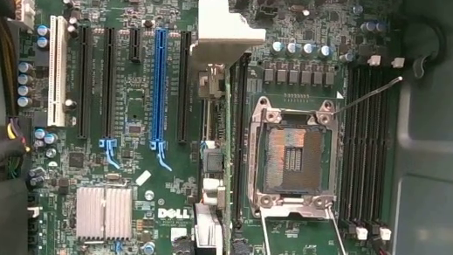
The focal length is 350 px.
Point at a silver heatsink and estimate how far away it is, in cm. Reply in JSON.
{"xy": [103, 208], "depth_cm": 28.1}
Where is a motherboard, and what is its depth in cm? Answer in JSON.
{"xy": [146, 141], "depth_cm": 28.7}
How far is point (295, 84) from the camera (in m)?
0.29
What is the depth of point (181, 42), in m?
0.28
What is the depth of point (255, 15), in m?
0.29
